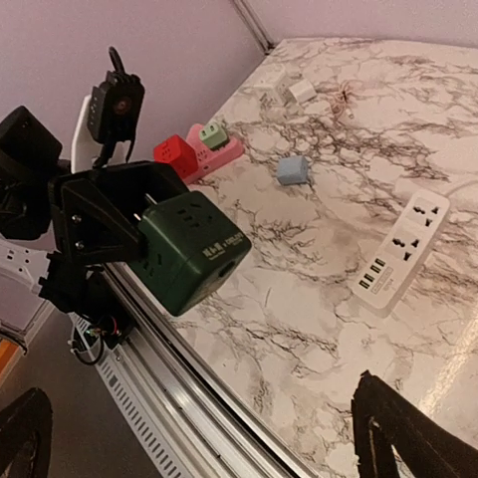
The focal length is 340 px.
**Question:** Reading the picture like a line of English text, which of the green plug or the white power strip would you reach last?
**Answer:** the white power strip

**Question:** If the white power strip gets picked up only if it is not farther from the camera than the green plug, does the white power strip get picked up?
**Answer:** no

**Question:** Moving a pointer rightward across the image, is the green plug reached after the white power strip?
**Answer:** no

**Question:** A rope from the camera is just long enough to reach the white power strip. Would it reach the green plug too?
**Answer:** yes

